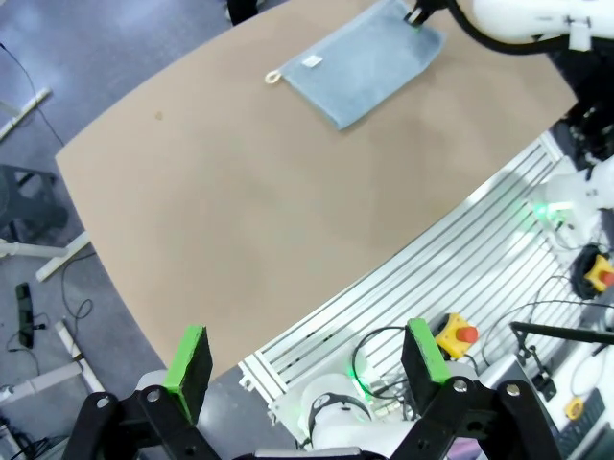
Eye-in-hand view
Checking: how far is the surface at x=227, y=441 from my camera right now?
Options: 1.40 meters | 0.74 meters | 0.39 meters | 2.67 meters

1.40 meters

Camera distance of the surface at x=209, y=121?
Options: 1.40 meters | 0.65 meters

0.65 meters

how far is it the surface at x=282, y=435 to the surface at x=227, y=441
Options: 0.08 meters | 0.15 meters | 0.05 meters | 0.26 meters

0.26 meters

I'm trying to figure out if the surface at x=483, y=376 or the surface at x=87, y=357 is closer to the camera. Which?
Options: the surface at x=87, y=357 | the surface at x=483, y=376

the surface at x=483, y=376

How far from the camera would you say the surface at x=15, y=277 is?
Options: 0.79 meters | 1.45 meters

1.45 meters

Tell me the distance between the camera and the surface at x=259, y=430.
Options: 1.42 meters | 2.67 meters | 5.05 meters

1.42 meters

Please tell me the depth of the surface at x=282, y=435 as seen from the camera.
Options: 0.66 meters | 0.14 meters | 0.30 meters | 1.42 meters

1.42 meters

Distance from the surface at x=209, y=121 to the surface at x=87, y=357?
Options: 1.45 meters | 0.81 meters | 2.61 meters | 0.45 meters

1.45 meters

